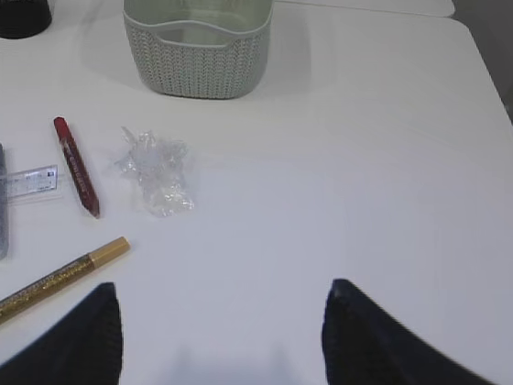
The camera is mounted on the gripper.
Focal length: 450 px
Query: With depth held fixed, what translation aligns the gripper with the basket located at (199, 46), in centimeters?
Result: 1.4 to the left, 2.7 up
Query: the depth at the ruler, in centimeters?
Result: 39.8
Query: Left of the end effector or right of it, where's the ruler?
Result: left
Query: Does the end effector need a leftward or rightward shift to align with the red glue located at (76, 167)?
Result: left
Query: Could you tell me how far to the left or right the gold glue located at (44, 286) is from the fingers, in centimeters?
Result: 13.3 to the left
Query: Along the gripper's forward direction, how far do the fingertips have left to the plastic sheet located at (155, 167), in centimeters?
Result: 31.6
